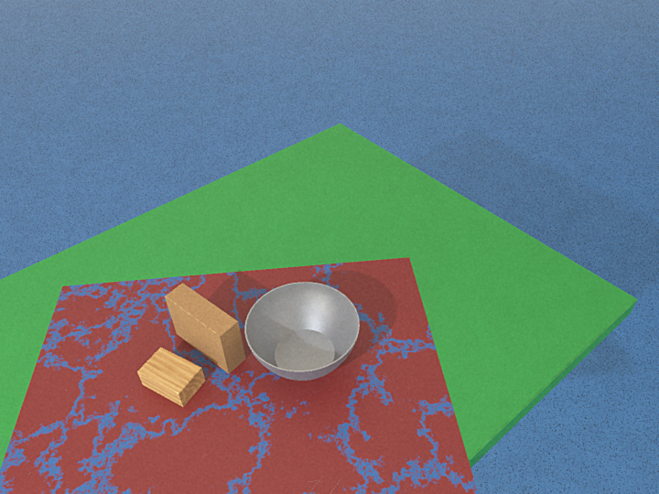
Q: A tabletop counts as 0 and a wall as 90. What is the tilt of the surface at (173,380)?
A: ~0 degrees.
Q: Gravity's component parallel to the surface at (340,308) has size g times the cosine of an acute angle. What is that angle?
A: ~22 degrees.
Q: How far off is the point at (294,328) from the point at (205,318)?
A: ~0.105 m.
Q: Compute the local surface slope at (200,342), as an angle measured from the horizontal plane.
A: ~90 degrees.
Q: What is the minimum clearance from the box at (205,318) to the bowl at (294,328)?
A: ~0.006 m.
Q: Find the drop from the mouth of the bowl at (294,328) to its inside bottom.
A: ~0.049 m.
